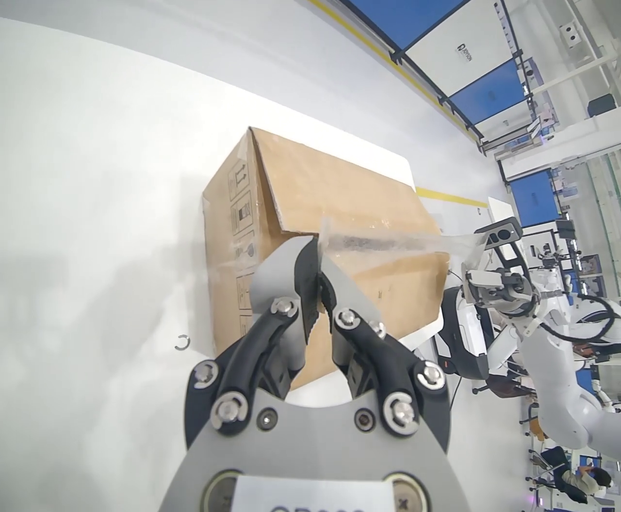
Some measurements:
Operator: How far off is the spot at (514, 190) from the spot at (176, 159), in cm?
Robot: 712.9
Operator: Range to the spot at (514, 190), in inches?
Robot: 208.6
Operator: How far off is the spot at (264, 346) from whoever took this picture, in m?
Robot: 0.078
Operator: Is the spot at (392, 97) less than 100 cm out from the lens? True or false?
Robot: false
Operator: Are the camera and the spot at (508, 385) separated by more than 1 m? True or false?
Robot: true
